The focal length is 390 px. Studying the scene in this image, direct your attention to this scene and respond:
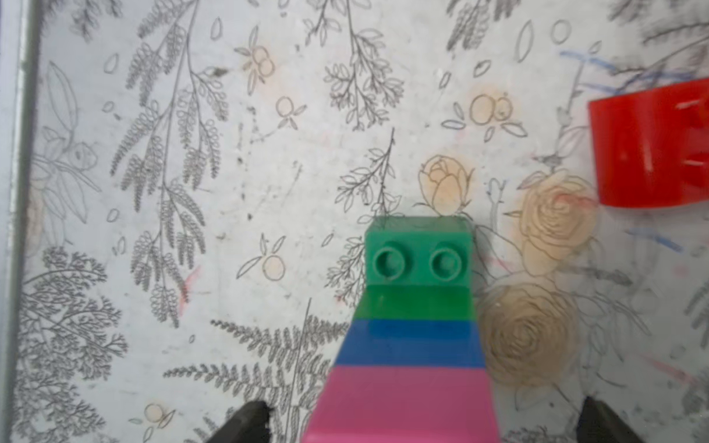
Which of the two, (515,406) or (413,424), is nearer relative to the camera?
(413,424)

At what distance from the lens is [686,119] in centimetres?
9.0

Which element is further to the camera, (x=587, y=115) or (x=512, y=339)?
(x=512, y=339)

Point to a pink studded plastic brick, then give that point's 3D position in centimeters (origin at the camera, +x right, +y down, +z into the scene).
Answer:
(401, 425), at (0.8, 3.1, 6.5)

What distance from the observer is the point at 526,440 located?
0.140m

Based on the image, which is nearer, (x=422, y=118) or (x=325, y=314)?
(x=422, y=118)

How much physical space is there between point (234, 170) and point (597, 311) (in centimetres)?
13.3

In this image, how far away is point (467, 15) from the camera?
11.5 cm

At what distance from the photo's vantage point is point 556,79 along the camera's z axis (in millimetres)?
113

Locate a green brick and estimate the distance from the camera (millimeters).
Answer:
(418, 262), 112 millimeters

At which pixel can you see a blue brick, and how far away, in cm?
(415,343), 8.6 cm

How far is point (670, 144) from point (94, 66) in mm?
179

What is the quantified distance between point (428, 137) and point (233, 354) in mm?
102

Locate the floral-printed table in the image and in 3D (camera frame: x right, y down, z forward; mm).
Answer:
(232, 93), at (-38, -39, 135)

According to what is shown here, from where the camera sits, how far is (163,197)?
148mm

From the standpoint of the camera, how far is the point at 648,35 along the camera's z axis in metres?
0.104

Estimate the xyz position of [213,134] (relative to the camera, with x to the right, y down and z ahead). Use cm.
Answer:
(-4.5, -2.8, 14.0)

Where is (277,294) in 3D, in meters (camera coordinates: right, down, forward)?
(-0.026, 0.024, 0.148)

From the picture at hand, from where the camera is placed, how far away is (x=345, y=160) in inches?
5.21

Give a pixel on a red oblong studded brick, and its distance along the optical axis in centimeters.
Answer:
(695, 137), 9.1 centimeters

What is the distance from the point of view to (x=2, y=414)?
18.1cm

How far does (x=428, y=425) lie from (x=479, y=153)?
0.083 meters
